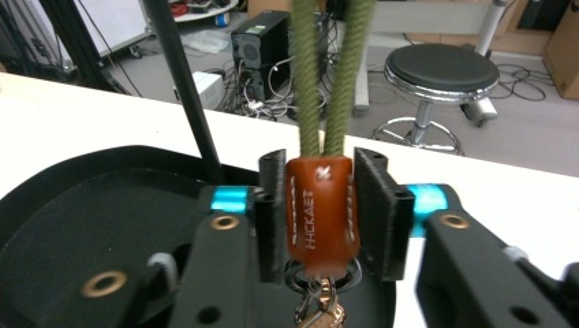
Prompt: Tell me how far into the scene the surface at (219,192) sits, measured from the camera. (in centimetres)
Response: 8.4 cm, roughly.

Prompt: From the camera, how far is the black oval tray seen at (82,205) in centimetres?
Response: 26.0 cm, roughly.

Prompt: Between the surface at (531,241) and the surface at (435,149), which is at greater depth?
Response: The surface at (435,149) lies farther out.

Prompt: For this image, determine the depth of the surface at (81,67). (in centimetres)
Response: 117.1 cm, roughly.

